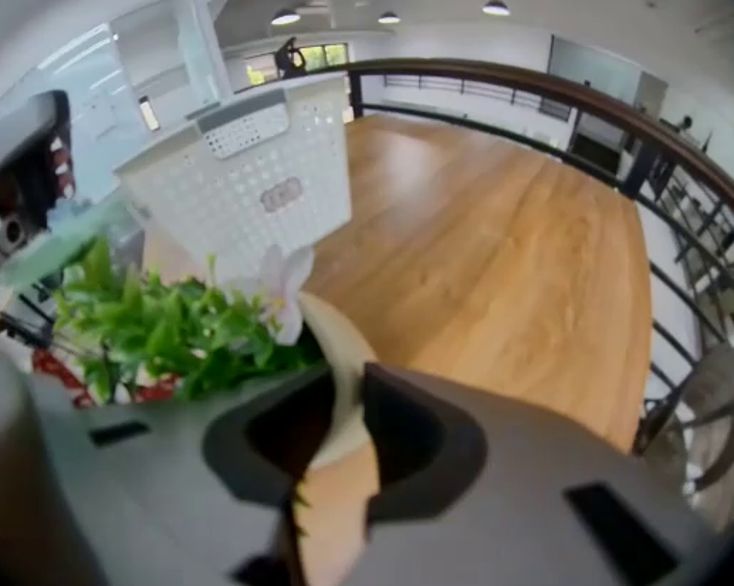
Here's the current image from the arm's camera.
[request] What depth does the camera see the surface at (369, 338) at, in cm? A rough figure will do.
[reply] 24 centimeters
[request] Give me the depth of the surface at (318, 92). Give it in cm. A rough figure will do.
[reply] 18 centimeters
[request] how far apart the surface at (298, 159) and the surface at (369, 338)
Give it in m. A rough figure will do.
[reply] 0.23 meters
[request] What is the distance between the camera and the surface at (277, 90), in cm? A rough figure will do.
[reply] 15 centimeters
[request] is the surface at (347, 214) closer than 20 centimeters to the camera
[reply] no
